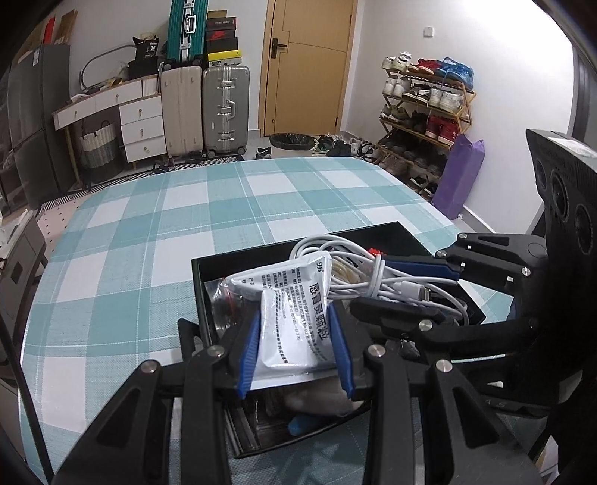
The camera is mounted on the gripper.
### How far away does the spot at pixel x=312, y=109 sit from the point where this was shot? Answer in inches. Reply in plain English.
In this image, the depth of the spot at pixel x=312, y=109 is roughly 82 inches.

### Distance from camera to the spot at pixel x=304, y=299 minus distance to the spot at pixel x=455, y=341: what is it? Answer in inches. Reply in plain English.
Subtracting the depth of the spot at pixel x=455, y=341 from that of the spot at pixel x=304, y=299 gives 2 inches.

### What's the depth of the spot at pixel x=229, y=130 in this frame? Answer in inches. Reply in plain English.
The z-distance from the camera to the spot at pixel x=229, y=130 is 60 inches.

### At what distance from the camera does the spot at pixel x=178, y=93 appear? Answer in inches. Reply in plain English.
From the viewpoint of this photo, the spot at pixel x=178, y=93 is 47 inches away.

